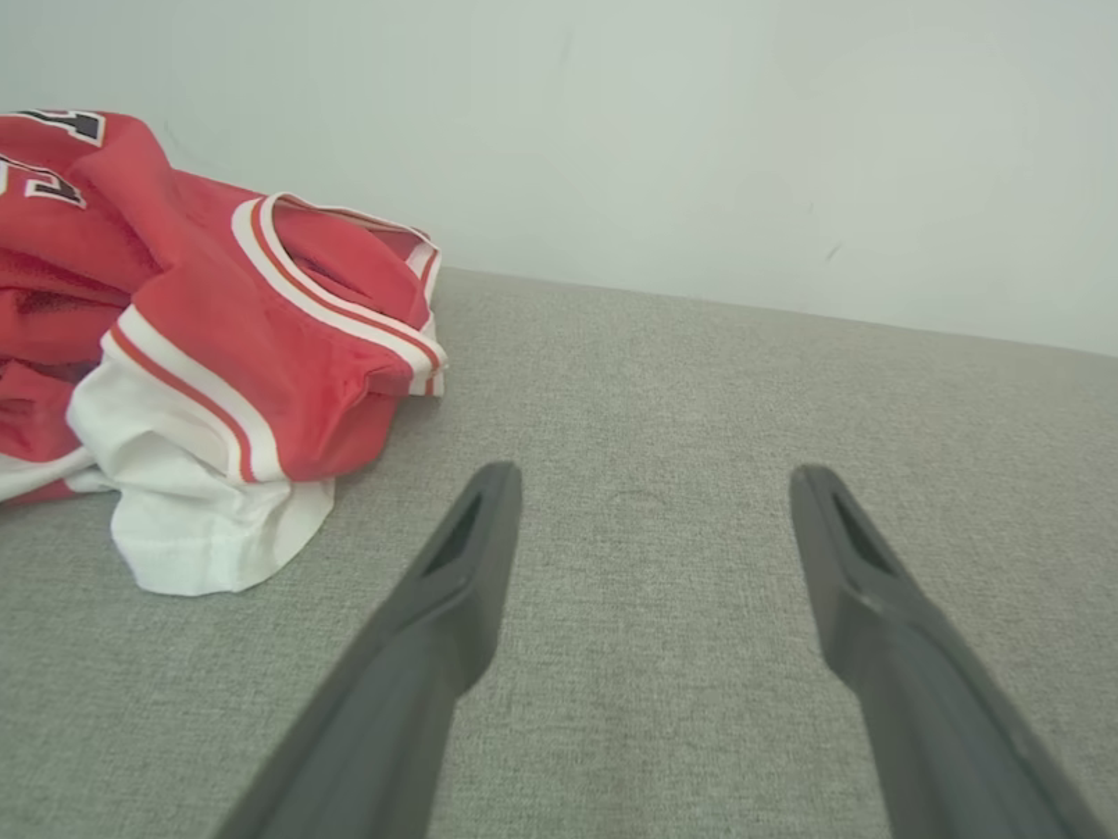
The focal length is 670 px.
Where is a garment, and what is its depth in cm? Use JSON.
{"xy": [10, 375], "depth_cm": 20.3}
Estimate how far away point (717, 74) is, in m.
0.55
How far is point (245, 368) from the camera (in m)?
0.21
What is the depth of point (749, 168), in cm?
59.7
